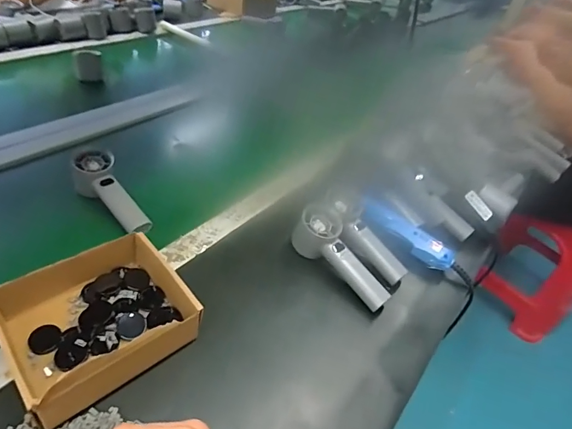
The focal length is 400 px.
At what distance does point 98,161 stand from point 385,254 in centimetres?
43.8

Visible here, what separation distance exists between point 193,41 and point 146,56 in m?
0.166

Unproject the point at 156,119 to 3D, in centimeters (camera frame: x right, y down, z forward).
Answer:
(-27.7, -20.4, 84.5)

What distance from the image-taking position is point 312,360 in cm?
46.4

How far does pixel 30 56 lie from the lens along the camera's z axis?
96.2 centimetres

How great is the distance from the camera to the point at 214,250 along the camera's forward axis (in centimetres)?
53.7

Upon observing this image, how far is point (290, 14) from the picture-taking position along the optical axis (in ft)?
5.292

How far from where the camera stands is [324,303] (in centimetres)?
51.3

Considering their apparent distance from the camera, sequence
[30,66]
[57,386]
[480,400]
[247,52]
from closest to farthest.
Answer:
[57,386] → [30,66] → [480,400] → [247,52]

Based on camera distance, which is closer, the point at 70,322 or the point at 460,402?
the point at 70,322

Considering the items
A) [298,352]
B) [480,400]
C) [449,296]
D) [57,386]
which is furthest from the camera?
[480,400]

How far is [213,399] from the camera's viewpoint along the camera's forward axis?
412 millimetres

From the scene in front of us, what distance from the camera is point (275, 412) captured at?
1.375ft

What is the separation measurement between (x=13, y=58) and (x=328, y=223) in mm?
896

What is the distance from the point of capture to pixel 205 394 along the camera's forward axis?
1.351ft

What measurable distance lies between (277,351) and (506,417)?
102.1cm

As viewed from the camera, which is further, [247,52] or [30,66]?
[247,52]

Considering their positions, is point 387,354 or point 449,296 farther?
point 449,296

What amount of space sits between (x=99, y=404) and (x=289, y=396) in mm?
189

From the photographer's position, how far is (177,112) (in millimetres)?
908

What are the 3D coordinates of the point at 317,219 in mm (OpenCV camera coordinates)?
(43, 7, 553)

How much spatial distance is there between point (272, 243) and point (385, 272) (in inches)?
6.32

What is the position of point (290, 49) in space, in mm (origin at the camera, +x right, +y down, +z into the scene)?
(16, -624, 1494)
